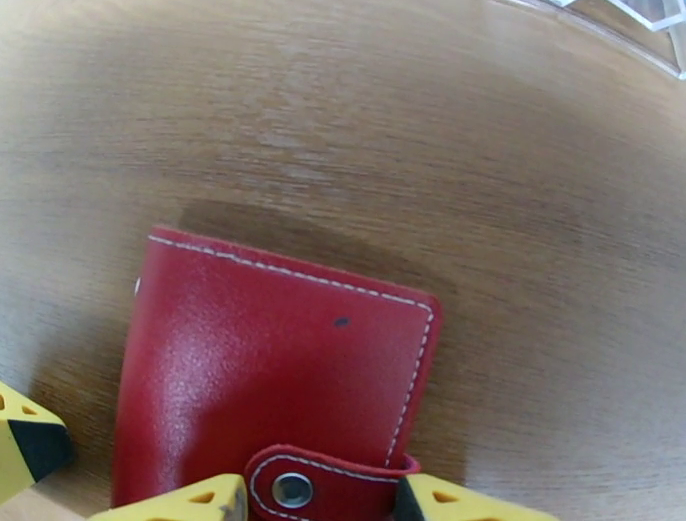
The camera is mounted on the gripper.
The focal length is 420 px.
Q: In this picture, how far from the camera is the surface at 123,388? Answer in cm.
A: 10.1 cm.
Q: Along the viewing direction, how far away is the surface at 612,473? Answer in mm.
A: 105 mm.
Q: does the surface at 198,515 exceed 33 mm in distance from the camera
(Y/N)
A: Y.
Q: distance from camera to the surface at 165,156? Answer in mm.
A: 117 mm.
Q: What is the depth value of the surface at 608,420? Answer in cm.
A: 10.6 cm.
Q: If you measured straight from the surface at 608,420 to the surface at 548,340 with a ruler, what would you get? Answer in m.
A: 0.038 m.
